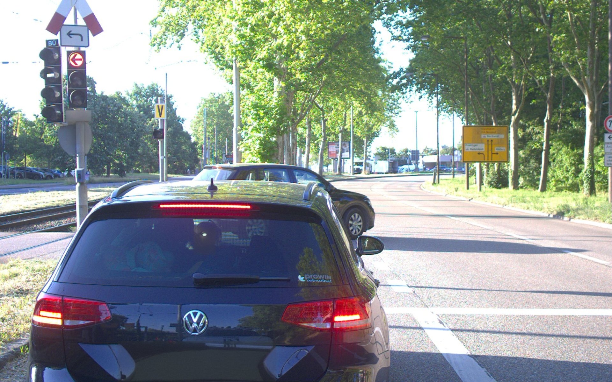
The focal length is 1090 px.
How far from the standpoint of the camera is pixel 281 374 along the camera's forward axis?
477 centimetres

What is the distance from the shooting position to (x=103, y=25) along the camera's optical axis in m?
15.5

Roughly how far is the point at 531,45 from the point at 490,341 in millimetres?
55724

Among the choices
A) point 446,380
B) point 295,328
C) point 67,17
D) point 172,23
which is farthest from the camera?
point 172,23

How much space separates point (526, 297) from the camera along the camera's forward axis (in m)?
13.4

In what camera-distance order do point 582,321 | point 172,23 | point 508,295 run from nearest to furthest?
point 582,321
point 508,295
point 172,23

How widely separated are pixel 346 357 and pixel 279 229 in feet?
2.20

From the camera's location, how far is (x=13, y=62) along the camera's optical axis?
4286 cm

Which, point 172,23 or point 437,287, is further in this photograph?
point 172,23

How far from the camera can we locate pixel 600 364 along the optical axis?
350 inches

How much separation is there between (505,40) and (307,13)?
44585mm

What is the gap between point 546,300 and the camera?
1308 cm

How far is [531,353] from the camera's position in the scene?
9.20 m

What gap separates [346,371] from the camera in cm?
482

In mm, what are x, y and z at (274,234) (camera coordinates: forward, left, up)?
(4877, 132, -212)

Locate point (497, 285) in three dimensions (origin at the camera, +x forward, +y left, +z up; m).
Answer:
(14.71, -2.61, -1.32)

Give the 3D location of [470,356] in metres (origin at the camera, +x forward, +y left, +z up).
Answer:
(9.10, -1.39, -1.40)

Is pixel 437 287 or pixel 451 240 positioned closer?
pixel 437 287

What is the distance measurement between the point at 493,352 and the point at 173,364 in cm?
500

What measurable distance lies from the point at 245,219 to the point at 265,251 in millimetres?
272

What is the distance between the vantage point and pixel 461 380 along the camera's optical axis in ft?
26.5

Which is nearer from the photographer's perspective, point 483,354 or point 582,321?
point 483,354

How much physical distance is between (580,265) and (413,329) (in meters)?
8.43
